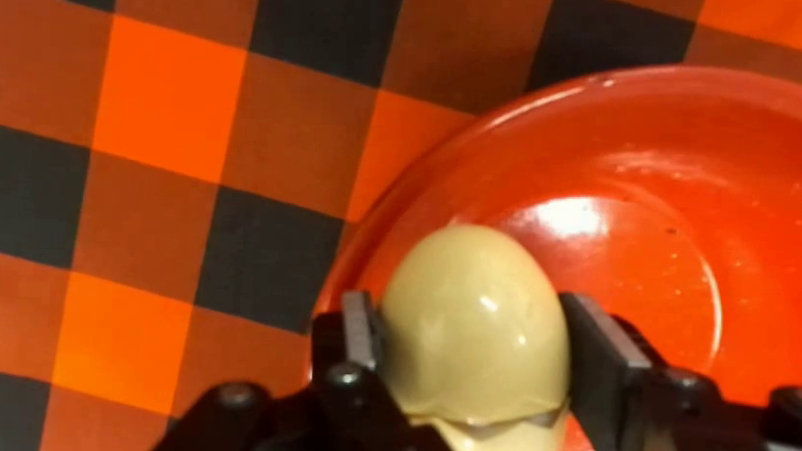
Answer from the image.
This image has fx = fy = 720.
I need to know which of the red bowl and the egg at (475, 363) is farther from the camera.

Farther: the red bowl

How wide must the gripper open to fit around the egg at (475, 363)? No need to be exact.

About 38 millimetres, judging by the image.

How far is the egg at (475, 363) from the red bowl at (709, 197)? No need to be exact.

approx 103 millimetres

